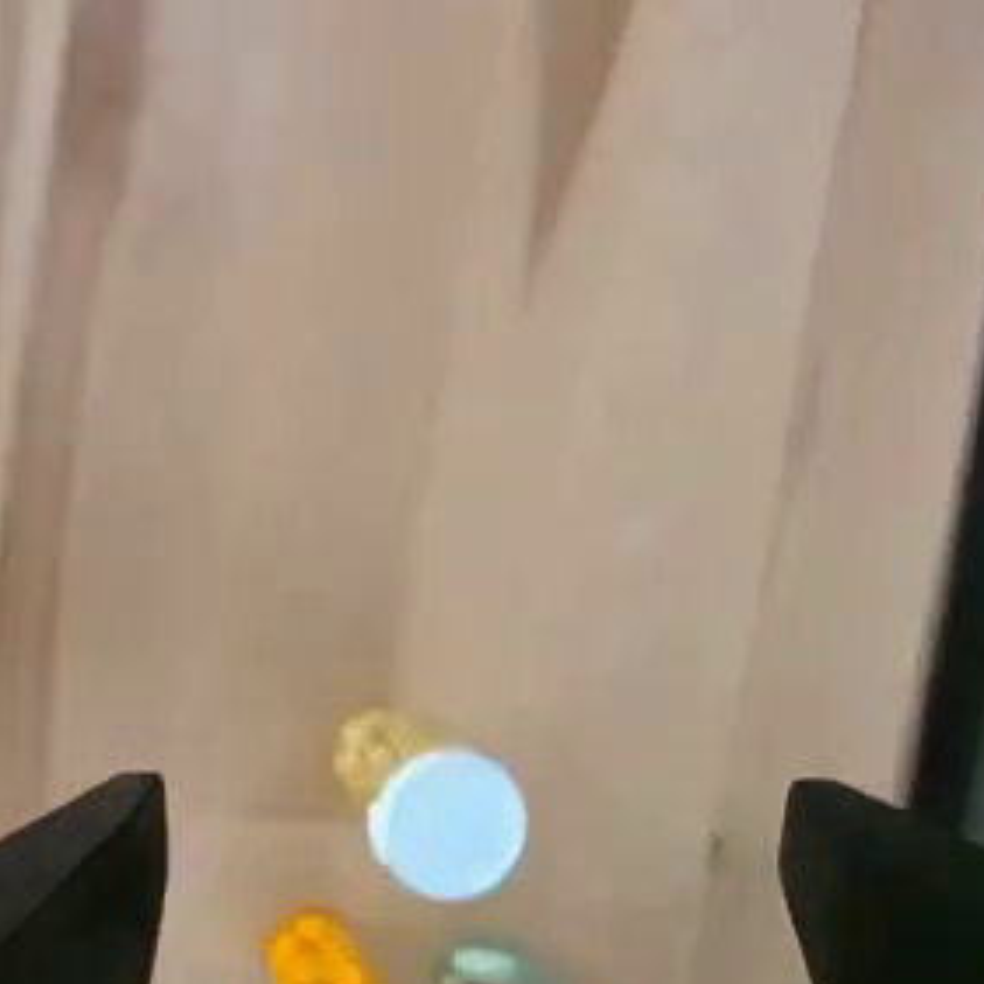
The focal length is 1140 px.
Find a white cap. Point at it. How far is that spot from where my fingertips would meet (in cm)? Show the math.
Where the fingertips would meet: at (501, 834), depth ≈ 11.0 cm
White cap: at (446, 821), depth ≈ 20.2 cm
Ahead = object depth − fingertip depth = 20.2 − 11.0 = 9.2 cm
Right of the fingertips ≈ -0.1 cm
Down from the fingertips ≈ 1.4 cm
Distance = √(ahead² + right² + down²) = √(9.2² + (-0.1)² + 1.4²) = 9.3 cm
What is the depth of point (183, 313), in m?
0.238
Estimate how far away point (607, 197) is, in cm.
25.9
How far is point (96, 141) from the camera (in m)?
0.230
